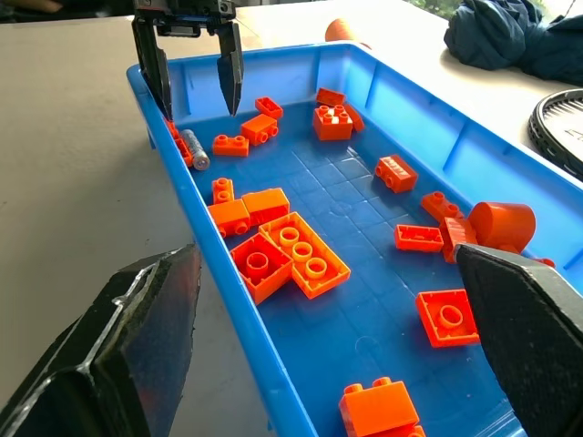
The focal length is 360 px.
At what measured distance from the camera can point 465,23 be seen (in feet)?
1.673

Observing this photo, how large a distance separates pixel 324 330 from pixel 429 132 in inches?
7.99

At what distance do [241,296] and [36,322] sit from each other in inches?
5.42

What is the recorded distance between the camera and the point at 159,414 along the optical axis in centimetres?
6.9

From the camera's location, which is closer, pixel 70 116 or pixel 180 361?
pixel 180 361

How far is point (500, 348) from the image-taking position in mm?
79

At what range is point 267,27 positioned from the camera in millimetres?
587

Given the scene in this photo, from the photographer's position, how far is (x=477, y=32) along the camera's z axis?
0.504 m

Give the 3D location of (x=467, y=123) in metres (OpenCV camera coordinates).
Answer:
(0.140, -0.075, 0.278)

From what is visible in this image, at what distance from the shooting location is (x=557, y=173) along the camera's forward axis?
0.760 ft

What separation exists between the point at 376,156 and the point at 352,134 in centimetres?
3.9

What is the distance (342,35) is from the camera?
1.413 ft

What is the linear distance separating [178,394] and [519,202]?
0.263 m

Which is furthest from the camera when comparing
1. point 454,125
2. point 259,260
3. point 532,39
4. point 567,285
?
point 532,39

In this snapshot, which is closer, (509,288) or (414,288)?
(509,288)

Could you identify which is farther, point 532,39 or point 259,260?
point 532,39

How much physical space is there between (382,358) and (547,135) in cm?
30.4

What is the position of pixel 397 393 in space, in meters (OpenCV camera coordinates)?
(0.051, 0.082, 0.168)

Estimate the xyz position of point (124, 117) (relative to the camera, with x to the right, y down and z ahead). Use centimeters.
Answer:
(-16.6, -10.3, 36.4)

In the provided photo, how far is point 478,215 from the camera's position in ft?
0.818

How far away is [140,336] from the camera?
0.063m

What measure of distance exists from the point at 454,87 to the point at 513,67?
14.7 centimetres

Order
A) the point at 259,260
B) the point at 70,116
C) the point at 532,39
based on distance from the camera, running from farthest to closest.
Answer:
the point at 532,39 > the point at 70,116 > the point at 259,260
